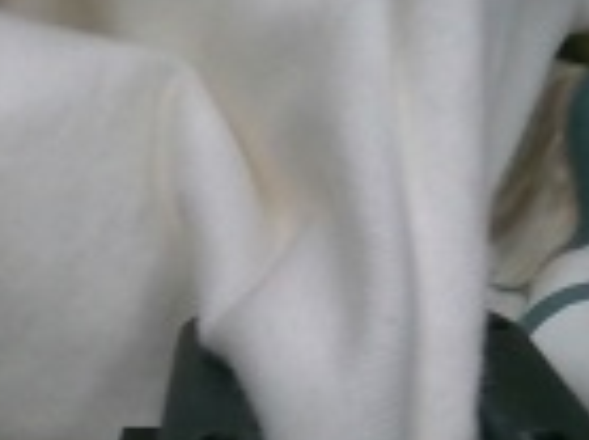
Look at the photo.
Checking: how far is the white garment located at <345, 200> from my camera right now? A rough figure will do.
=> Approximately 0.09 meters.
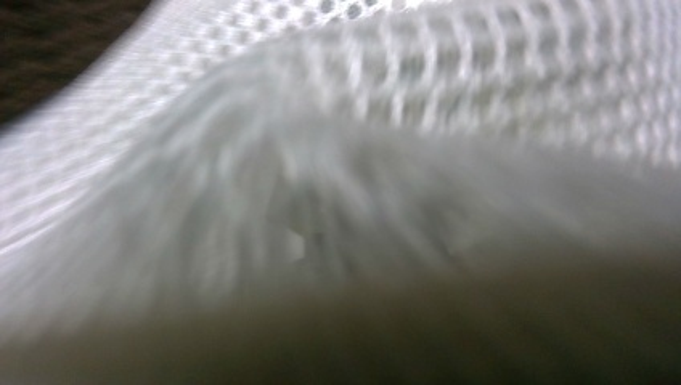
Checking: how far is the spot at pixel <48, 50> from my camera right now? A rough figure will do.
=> Approximately 0.16 meters.
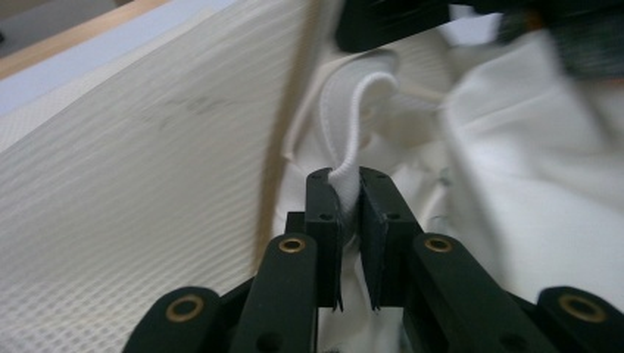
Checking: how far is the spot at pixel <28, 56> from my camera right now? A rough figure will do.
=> Approximately 0.32 meters.
